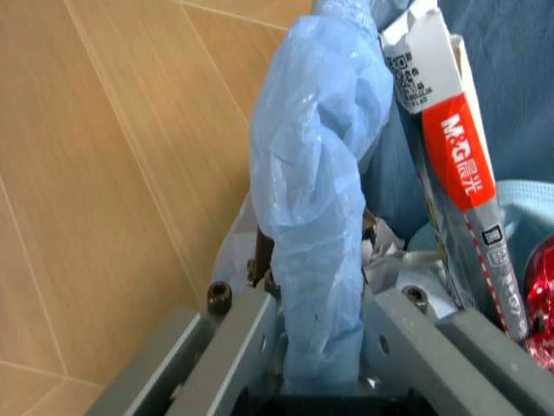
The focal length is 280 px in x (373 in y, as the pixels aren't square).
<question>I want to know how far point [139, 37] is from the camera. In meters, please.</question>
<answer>around 0.418 m</answer>
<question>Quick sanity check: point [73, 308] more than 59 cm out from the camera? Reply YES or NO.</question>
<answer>NO</answer>
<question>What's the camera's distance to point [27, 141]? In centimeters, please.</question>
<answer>around 36.5 cm</answer>
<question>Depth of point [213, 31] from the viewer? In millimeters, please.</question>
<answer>around 428 mm</answer>
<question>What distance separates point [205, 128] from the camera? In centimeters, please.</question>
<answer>around 39.3 cm</answer>
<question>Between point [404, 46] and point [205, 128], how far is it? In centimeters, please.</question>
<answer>around 33.1 cm</answer>
